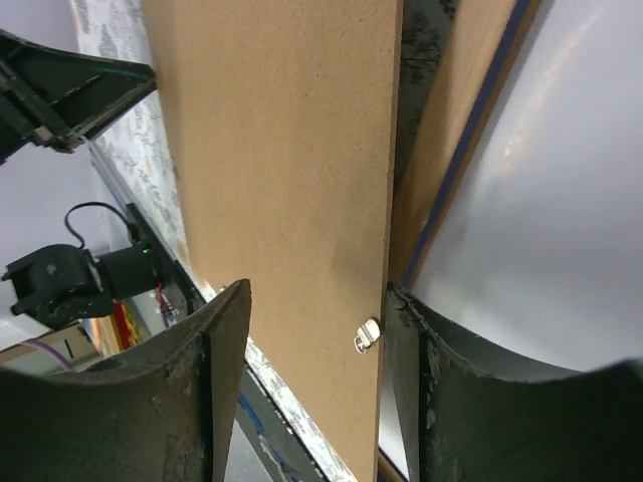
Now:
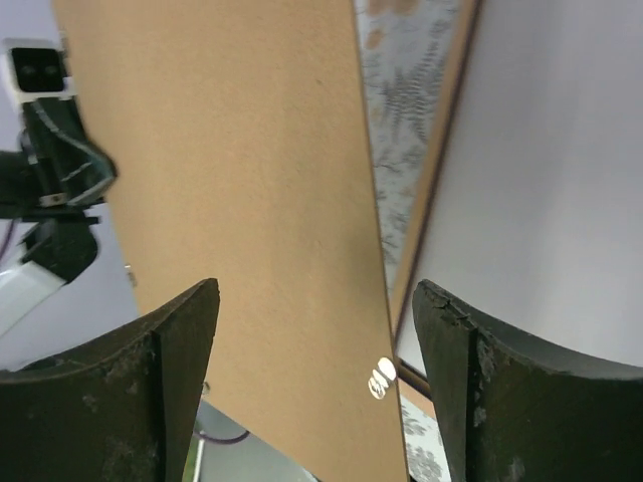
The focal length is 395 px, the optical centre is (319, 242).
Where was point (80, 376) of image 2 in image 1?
on the gripper
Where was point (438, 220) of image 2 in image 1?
[458, 232]
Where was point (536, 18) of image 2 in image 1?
out of view
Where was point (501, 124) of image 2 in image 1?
out of view
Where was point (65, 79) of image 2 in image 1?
out of view
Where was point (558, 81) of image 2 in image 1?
out of view
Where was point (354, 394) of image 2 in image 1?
moved
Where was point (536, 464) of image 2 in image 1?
on the gripper
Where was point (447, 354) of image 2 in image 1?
on the gripper
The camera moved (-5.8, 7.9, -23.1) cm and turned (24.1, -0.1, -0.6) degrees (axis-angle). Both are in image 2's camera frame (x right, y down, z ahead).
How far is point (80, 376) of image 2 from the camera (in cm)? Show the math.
In image 1: it moves with the camera, so can't triangulate
Estimated depth ≈ 6.5 cm
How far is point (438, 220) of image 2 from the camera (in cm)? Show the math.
In image 1: (458, 232)
Lens distortion: small
With the camera's turn undone = (458, 232) rotated by (-24.1, 0.1, 0.6) degrees = (470, 409)
Disparity in y = 409 − 220 = 189 px
Pixels from centre = 409 − 242 = 167 px
Depth = (focal length × move down − pixels from centre × move ahead) / disparity = (395 × 7.9 − 167 × (-23.1)) / 189 = (3120.5 − (-3857.7)) / 189 = 6978.2 / 189 = 36.9 cm
